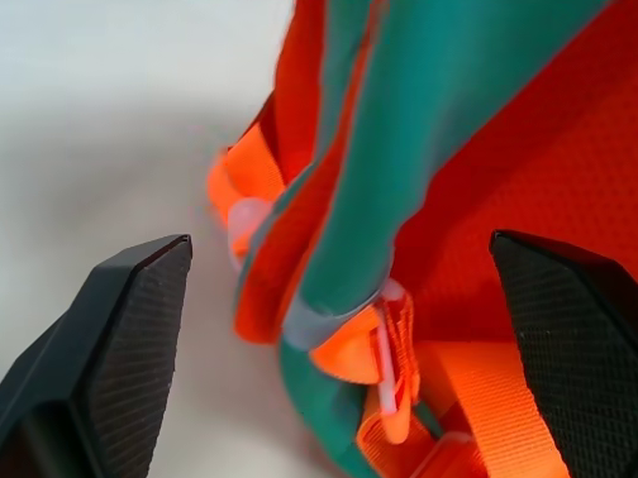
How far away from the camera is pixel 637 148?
94 mm

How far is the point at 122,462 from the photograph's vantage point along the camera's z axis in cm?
6.7

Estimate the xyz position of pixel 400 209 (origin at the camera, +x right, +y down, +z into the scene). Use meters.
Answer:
(0.015, -0.005, 0.090)

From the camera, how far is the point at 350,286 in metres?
0.10

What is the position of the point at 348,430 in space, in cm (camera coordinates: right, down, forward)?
(0.8, 5.1, 13.5)

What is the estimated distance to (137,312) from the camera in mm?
72

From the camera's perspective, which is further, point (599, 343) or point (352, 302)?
point (352, 302)

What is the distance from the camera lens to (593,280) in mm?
74

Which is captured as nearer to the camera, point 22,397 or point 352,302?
point 22,397

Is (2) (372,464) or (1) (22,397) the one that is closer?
(1) (22,397)

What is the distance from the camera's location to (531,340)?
91mm

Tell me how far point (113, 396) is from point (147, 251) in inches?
1.16

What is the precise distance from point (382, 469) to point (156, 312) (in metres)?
0.09

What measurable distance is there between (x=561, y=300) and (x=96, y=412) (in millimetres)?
69

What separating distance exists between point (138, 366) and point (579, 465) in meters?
0.07

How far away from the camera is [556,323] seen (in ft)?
0.27

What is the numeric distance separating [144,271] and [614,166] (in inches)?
3.52

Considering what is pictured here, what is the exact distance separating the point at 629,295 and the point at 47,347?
0.260ft

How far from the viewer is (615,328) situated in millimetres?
67

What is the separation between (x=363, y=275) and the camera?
0.318ft

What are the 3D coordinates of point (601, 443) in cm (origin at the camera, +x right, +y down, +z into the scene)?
(4.0, 2.9, 7.2)
